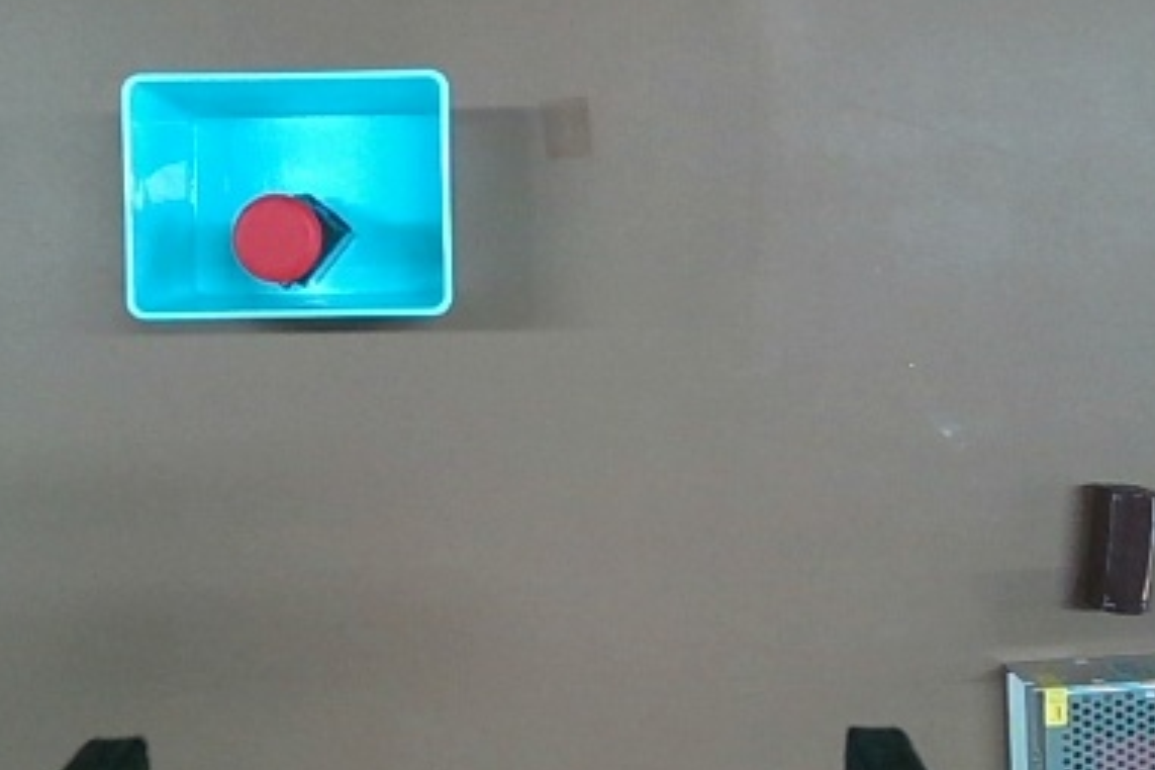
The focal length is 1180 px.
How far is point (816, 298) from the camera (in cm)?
59.3
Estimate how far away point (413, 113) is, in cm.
58.3
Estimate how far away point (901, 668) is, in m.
0.60
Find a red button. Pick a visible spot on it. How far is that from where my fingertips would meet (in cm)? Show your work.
Where the fingertips would meet: pixel (505, 760), depth ≈ 16.4 cm
Red button: pixel (277, 234), depth ≈ 50.8 cm
Forward = object depth - fingertip depth = 50.8 - 16.4 = 34.4 cm
Right of the fingertips ≈ -12.0 cm
Down from the fingertips ≈ -9.7 cm
Total distance = sqrt(forward^2 + right^2 + down^2) = sqrt(34.4^2 + (-12.0)^2 + (-9.7)^2) = 37.7 cm
